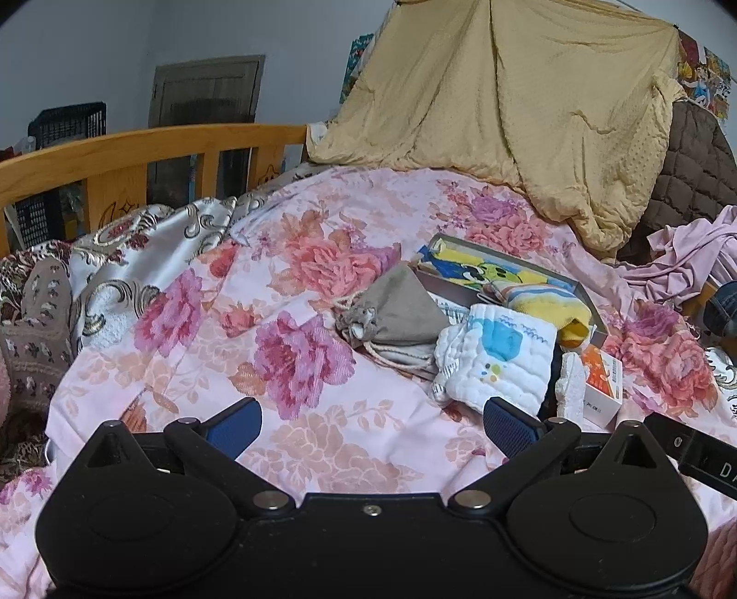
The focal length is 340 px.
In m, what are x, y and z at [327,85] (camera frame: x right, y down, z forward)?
(-0.212, -1.094, 1.342)

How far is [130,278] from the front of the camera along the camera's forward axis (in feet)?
0.978

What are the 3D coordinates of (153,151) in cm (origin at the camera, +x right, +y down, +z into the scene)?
(-35.3, -26.8, 42.4)

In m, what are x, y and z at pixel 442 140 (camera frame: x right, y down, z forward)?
(0.222, -0.566, 0.981)

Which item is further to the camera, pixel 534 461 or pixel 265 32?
pixel 265 32

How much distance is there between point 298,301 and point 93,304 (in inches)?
8.95

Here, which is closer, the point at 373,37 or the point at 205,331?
the point at 205,331

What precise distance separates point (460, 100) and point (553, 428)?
3.988ft

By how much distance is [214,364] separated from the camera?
0.308 m

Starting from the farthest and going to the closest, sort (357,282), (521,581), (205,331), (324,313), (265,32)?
(265,32) → (357,282) → (324,313) → (205,331) → (521,581)

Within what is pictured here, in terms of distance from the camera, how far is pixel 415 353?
1.243ft

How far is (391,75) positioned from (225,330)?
4.174 ft

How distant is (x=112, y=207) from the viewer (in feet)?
1.295

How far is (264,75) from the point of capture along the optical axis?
4.556 ft

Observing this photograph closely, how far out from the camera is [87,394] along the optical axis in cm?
18.9

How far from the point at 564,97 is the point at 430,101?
0.519 metres

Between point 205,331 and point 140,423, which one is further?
point 205,331

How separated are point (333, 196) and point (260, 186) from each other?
0.529 ft

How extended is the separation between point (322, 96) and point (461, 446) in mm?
1622

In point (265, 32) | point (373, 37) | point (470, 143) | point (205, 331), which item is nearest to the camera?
point (205, 331)

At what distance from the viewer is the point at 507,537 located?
4.8cm

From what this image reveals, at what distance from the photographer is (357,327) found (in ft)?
1.151

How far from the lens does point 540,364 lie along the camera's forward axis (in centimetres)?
31.2
